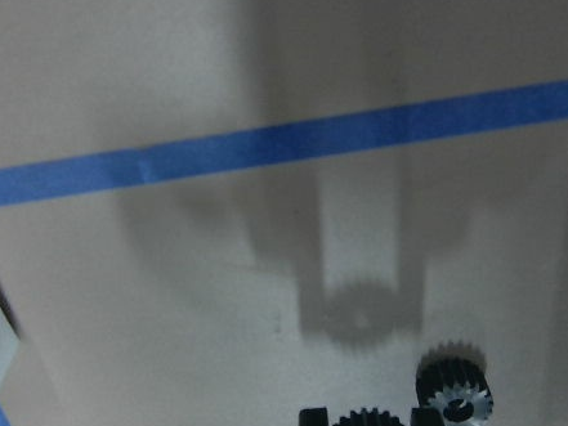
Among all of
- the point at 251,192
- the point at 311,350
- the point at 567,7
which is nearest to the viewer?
the point at 567,7

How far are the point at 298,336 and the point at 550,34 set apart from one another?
105 millimetres

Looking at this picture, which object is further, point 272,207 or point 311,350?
point 311,350

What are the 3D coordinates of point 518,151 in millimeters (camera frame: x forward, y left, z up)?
(148, -59, 16)

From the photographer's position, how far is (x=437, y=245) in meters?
0.161

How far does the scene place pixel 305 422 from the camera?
142 mm

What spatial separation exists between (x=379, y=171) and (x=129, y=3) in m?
0.070

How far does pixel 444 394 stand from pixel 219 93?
0.105m

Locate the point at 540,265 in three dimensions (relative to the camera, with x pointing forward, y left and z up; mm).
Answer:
(163, -72, -15)

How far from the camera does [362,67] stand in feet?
0.462

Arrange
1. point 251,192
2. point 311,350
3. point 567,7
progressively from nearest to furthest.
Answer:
point 567,7 → point 251,192 → point 311,350

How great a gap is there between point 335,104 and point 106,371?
4.17 inches

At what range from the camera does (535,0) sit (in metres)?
0.133

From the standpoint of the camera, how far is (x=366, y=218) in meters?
0.158

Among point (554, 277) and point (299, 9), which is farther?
point (554, 277)

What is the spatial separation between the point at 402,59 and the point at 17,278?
0.118m

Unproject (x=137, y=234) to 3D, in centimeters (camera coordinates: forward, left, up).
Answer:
(16.2, 3.9, -0.6)

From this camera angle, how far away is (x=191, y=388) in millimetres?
185

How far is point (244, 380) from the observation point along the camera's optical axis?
0.600 feet

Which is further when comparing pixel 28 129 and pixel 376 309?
pixel 376 309

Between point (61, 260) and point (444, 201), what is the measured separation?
0.342ft

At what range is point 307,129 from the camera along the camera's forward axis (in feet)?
0.484

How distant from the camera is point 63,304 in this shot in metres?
0.172
